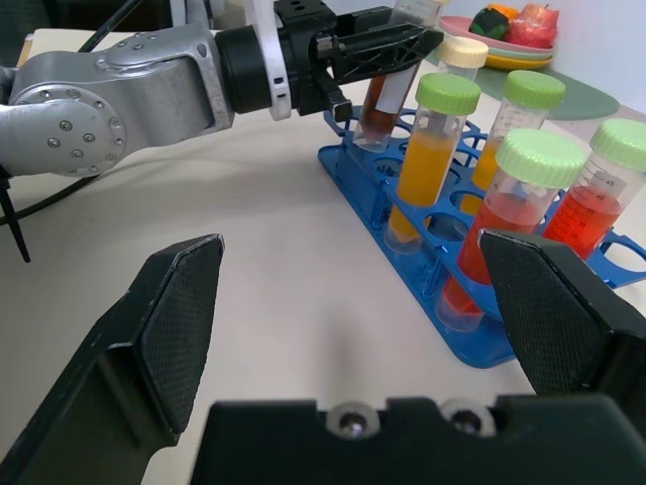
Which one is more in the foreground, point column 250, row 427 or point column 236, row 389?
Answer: Looks like point column 250, row 427.
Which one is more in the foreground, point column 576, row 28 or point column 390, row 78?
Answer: Looks like point column 390, row 78.
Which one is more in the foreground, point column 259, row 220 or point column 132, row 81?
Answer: Looks like point column 132, row 81.
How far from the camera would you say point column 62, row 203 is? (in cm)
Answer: Point column 62, row 203 sits about 28.0 centimetres away.
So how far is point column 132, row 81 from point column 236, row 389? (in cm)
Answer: Roughly 16.2 centimetres.
